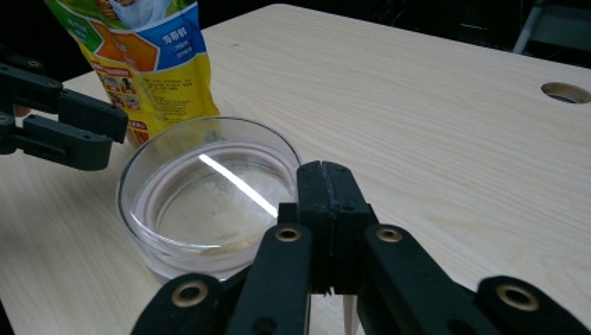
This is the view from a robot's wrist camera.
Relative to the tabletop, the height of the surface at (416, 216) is 0.000 meters.
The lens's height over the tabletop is 0.197 meters.
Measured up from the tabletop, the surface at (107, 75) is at 0.088 meters.
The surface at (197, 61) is 0.108 meters above the tabletop.
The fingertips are 0.114 meters off the tabletop.
